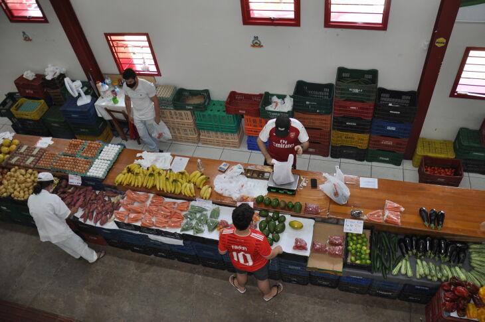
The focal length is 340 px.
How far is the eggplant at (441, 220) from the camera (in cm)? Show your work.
Endpoints: (441, 210), (440, 229)
Physical size ≈ 24.9 cm
Apparent size = √((441 − 440)² + (229 − 210)²) = 19 px
Depth = focal length × physical size / apparent size = 340 × 24.9 / 19 = 445.6 cm
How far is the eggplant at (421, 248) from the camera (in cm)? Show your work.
Endpoints: (421, 238), (421, 256)
Physical size ≈ 23.8 cm
Apparent size = 256 − 238 = 18 px
Depth = focal length × physical size / apparent size = 340 × 23.8 / 18 = 449.6 cm
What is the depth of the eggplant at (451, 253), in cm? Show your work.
Endpoints: (452, 243), (449, 261)
Physical size ≈ 23.3 cm
Apparent size = √((452 − 449)² + (261 − 243)²) = 18 px
Depth = focal length × physical size / apparent size = 340 × 23.3 / 18 = 440.1 cm
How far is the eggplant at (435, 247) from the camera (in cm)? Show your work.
Endpoints: (436, 238), (435, 258)
Physical size ≈ 26.3 cm
Apparent size = √((436 − 435)² + (258 − 238)²) = 20 px
Depth = focal length × physical size / apparent size = 340 × 26.3 / 20 = 447.1 cm
